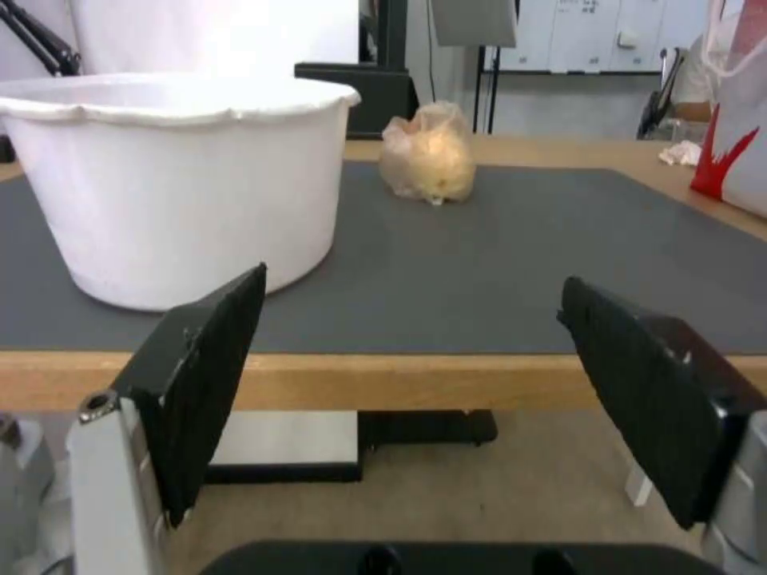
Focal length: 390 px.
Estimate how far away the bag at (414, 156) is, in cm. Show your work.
Physical size ≈ 9.5 cm
Edge pixels: (379, 162), (470, 148)
Apparent size = sqrt((470 - 379)^2 + (162 - 148)^2) = 92 px
Depth = focal length * physical size / apparent size = 390 * 9.5 / 92 = 40.3 cm
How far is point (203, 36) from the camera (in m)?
0.766
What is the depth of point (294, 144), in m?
0.207
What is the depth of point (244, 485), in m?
1.132
